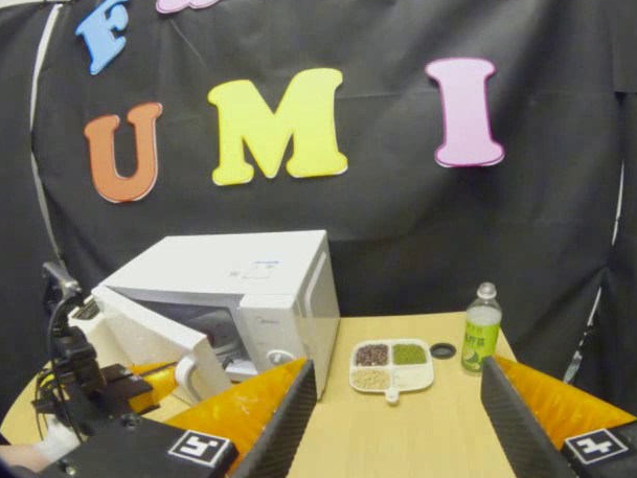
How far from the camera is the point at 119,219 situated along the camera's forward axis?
2.964ft

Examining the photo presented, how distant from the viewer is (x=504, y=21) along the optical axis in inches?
21.29

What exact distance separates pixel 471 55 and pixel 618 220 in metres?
0.640

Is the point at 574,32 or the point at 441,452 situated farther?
the point at 574,32

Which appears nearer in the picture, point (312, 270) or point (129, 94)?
point (312, 270)

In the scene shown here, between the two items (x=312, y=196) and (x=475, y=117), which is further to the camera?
(x=312, y=196)

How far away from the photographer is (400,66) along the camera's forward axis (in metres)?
0.670

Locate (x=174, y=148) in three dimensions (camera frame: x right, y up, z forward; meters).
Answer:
(-0.411, 0.276, 0.835)

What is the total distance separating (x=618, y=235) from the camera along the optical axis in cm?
63.7

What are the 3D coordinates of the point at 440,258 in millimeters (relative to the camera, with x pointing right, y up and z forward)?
(310, -59, 808)

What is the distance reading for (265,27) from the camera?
2.247ft

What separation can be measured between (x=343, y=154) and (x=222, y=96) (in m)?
0.374

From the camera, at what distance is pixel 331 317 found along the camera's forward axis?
70.0 centimetres

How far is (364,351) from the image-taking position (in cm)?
65.9

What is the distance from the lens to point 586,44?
492mm

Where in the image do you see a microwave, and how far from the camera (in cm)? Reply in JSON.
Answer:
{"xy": [247, 295], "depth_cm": 49.1}

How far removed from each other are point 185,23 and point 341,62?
48.9 cm

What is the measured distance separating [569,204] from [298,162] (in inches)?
27.90
